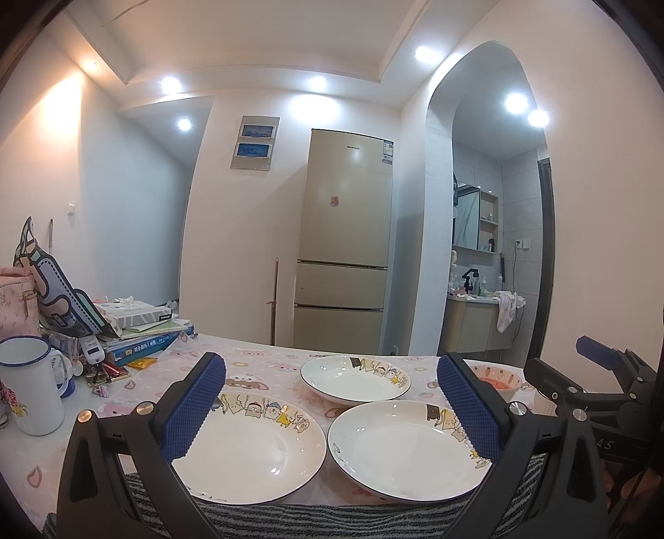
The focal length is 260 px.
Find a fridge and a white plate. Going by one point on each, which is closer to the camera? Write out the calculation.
Fridge: at (344, 236), depth ≈ 143.7 cm
White plate: at (257, 448), depth ≈ 24.8 cm
Comparison: 24.8 < 143.7
Answer: white plate
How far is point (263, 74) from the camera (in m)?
1.55
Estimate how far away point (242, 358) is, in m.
0.53
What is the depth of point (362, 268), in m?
1.46
